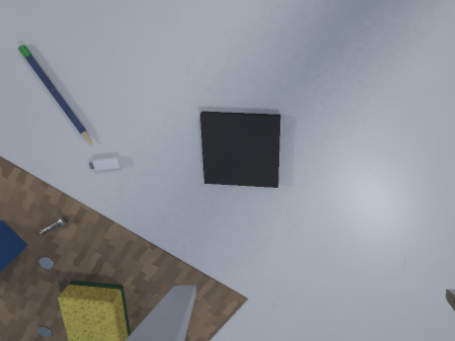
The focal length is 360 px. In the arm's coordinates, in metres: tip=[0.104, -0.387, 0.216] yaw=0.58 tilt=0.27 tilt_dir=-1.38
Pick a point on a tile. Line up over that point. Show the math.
Tile: at (241, 148)
Spot straight below the gripper: (307, 93)
Offset right in the image ≈ -0.062 m
Offset up in the image ≈ -0.061 m
Image right, in the arm's axes = (cos(yaw), sin(yaw)) = (cos(0.58), sin(0.58)) = (0.836, 0.548)
Image up, in the arm's axes = (-sin(yaw), cos(yaw)) = (-0.548, 0.836)
Move = offset right × image right + offset up × image up = -0.062 × (0.836, 0.548) + (-0.061) × (-0.548, 0.836) = (-0.018, -0.085) m
Goal = tip + move = (0.104, -0.387) + (-0.018, -0.085) = (0.086, -0.472) m
Length of the move = √((-0.018)² + (-0.085)²) = 0.087 m
Lined up already (within 0.02 m)? 0.087 ≥ 0.02, so no
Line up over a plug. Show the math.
Plug: at (106, 163)
Spot straight below the gripper: (307, 93)
Offset right in the image ≈ -0.211 m
Offset up in the image ≈ -0.090 m
Image right, in the arm's axes = (cos(yaw), sin(yaw)) = (cos(0.58), sin(0.58)) = (0.836, 0.548)
Image up, in the arm's axes = (-sin(yaw), cos(yaw)) = (-0.548, 0.836)
Move = offset right × image right + offset up × image up = -0.211 × (0.836, 0.548) + (-0.090) × (-0.548, 0.836) = (-0.127, -0.191) m
Goal = tip + move = (0.104, -0.387) + (-0.127, -0.191) = (-0.023, -0.578) m
Length of the move = √((-0.127)² + (-0.191)²) = 0.229 m
Lined up already (within 0.02 m)? 0.229 ≥ 0.02, so no
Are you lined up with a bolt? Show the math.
Bolt: at (60, 221)
Spot straight below the gripper: (307, 93)
Offset right in the image ≈ -0.274 m
Offset up in the image ≈ -0.170 m
Image right, in the arm's axes = (cos(yaw), sin(yaw)) = (cos(0.58), sin(0.58)) = (0.836, 0.548)
Image up, in the arm's axes = (-sin(yaw), cos(yaw)) = (-0.548, 0.836)
Move = offset right × image right + offset up × image up = -0.274 × (0.836, 0.548) + (-0.170) × (-0.548, 0.836) = (-0.136, -0.292) m
Goal = tip + move = (0.104, -0.387) + (-0.136, -0.292) = (-0.032, -0.679) m
Length of the move = √((-0.136)² + (-0.292)²) = 0.322 m
Lined up (within 0.02 m)? 0.322 ≥ 0.02, so no
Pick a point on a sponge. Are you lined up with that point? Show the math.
Sponge: at (94, 318)
Spot straight below the gripper: (307, 93)
Offset right in the image ≈ -0.242 m
Offset up in the image ≈ -0.300 m
Image right, in the arm's axes = (cos(yaw), sin(yaw)) = (cos(0.58), sin(0.58)) = (0.836, 0.548)
Image up, in the arm's axes = (-sin(yaw), cos(yaw)) = (-0.548, 0.836)
Move = offset right × image right + offset up × image up = -0.242 × (0.836, 0.548) + (-0.300) × (-0.548, 0.836) = (-0.038, -0.383) m
Goal = tip + move = (0.104, -0.387) + (-0.038, -0.383) = (0.066, -0.770) m
Length of the move = √((-0.038)² + (-0.383)²) = 0.385 m
Lined up (within 0.02 m)? 0.385 ≥ 0.02, so no
